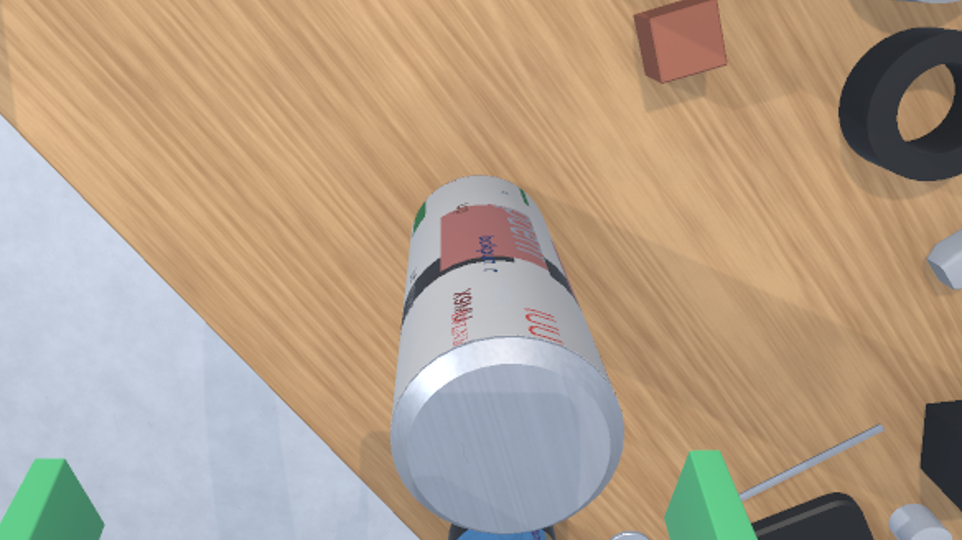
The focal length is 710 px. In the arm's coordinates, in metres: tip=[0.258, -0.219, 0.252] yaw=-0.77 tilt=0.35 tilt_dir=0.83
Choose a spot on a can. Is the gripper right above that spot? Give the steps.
Can: pixel (498, 369)
Where the gripper would land: (413, 199)
Gap right in the image ≈ 0.023 m
Gap up in the image ≈ 0.006 m, ignoring height (the point only appears below the landing spot because of the viewpoint)
Image right, in the arm's axes = (cos(yaw), sin(yaw)) = (cos(-0.77), sin(-0.77)) = (0.718, -0.696)
Image up, in the arm's axes = (-sin(yaw), cos(yaw)) = (0.696, 0.718)
Move = gap right · image right + gap up · image up = 0.023 · (0.718, -0.696) + 0.006 · (0.696, 0.718) = (0.021, -0.012) m
Target = tip + move = (0.258, -0.219) + (0.021, -0.012) = (0.279, -0.231) m
Distance to move = √(0.021² + (-0.012)²) = 0.024 m
Lined up (within 0.02 m)? 0.024 ≥ 0.02, so no
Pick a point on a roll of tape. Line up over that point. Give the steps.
Roll of tape: pixel (882, 96)
Where the gripper would land: (413, 199)
Gap right in the image ≈ 0.164 m
Gap up in the image ≈ 0.042 m
Image right, in the arm's axes = (cos(yaw), sin(yaw)) = (cos(-0.77), sin(-0.77)) = (0.718, -0.696)
Image up, in the arm's axes = (-sin(yaw), cos(yaw)) = (0.696, 0.718)
Move = gap right · image right + gap up · image up = 0.164 · (0.718, -0.696) + 0.042 · (0.696, 0.718) = (0.147, -0.084) m
Target = tip + move = (0.258, -0.219) + (0.147, -0.084) = (0.405, -0.303) m
Distance to move = √(0.147² + (-0.084)²) = 0.169 m
Lined up already (within 0.02 m)? 0.169 ≥ 0.02, so no
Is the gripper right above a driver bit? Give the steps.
Driver bit: pixel (812, 461)
Where the gripper would land: (413, 199)
Gap right in the image ≈ 0.174 m
Gap up in the image ≈ -0.124 m
Image right, in the arm's axes = (cos(yaw), sin(yaw)) = (cos(-0.77), sin(-0.77)) = (0.718, -0.696)
Image up, in the arm's axes = (-sin(yaw), cos(yaw)) = (0.696, 0.718)
Move = gap right · image right + gap up · image up = 0.174 · (0.718, -0.696) + (-0.124) · (0.696, 0.718) = (0.039, -0.210) m
Target = tip + move = (0.258, -0.219) + (0.039, -0.210) = (0.297, -0.429) m
Distance to move = √(0.039² + (-0.210)²) = 0.214 m
Lined up (within 0.02 m)? 0.214 ≥ 0.02, so no
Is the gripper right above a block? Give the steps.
Block: pixel (681, 38)
Where the gripper would land: (413, 199)
Gap right in the image ≈ 0.091 m
Gap up in the image ≈ 0.062 m
Image right, in the arm's axes = (cos(yaw), sin(yaw)) = (cos(-0.77), sin(-0.77)) = (0.718, -0.696)
Image up, in the arm's axes = (-sin(yaw), cos(yaw)) = (0.696, 0.718)
Move = gap right · image right + gap up · image up = 0.091 · (0.718, -0.696) + 0.062 · (0.696, 0.718) = (0.108, -0.019) m
Target = tip + move = (0.258, -0.219) + (0.108, -0.019) = (0.366, -0.238) m
Distance to move = √(0.108² + (-0.019)²) = 0.110 m
Lined up (within 0.02 m)? 0.110 ≥ 0.02, so no
